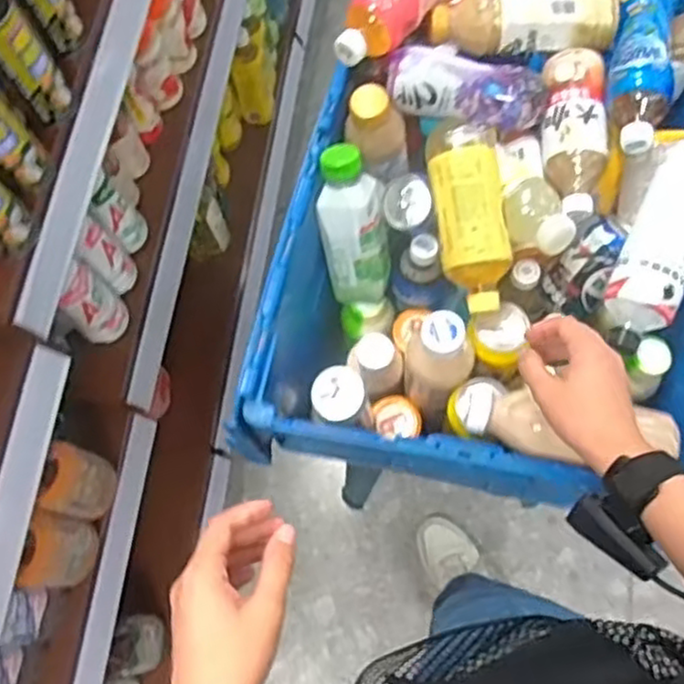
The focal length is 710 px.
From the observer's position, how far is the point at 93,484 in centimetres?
85.0

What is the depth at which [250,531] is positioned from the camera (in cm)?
46.1

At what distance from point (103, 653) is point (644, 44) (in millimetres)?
928

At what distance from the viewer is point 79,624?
2.843 ft

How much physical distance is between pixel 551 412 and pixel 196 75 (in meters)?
0.83

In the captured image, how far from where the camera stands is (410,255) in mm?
762

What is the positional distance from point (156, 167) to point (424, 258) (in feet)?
1.59

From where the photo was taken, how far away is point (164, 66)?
3.360ft

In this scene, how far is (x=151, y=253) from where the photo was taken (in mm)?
991

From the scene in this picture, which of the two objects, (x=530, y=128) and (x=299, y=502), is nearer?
(x=530, y=128)

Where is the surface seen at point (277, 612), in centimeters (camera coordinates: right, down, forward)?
(-3.7, 15.7, 41.6)

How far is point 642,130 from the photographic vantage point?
0.70m

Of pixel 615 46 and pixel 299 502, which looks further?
pixel 299 502

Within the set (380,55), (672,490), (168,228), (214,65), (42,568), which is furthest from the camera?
(214,65)

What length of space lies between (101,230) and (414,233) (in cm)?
40.1

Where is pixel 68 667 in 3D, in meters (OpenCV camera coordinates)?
(-0.324, 0.386, 0.856)

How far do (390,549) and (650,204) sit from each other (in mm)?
818

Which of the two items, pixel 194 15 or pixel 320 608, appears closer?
pixel 194 15

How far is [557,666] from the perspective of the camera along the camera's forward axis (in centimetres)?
40.4

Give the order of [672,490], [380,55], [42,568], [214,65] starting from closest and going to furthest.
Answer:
[672,490] < [380,55] < [42,568] < [214,65]

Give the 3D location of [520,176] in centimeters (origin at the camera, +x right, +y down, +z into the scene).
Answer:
(18.1, -16.7, 71.8)

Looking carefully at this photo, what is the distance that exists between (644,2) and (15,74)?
0.63m

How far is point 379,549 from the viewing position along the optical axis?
50.42 inches
